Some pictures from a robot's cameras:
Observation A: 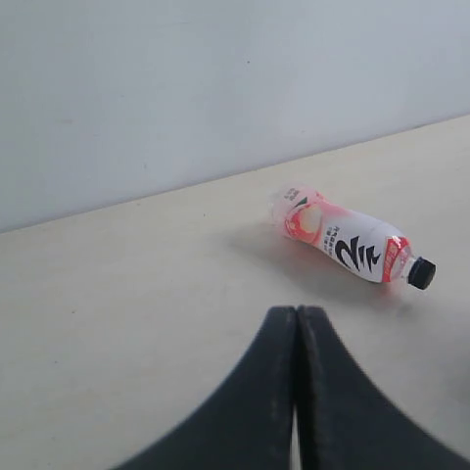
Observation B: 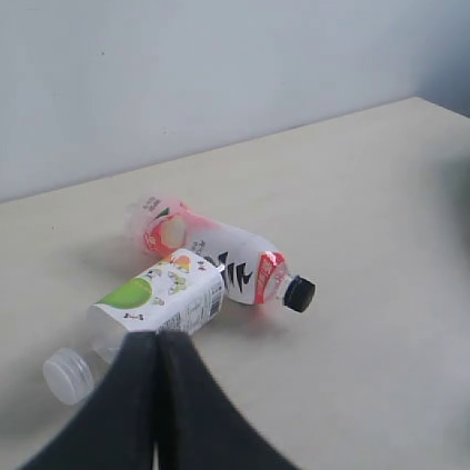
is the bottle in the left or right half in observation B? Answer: left
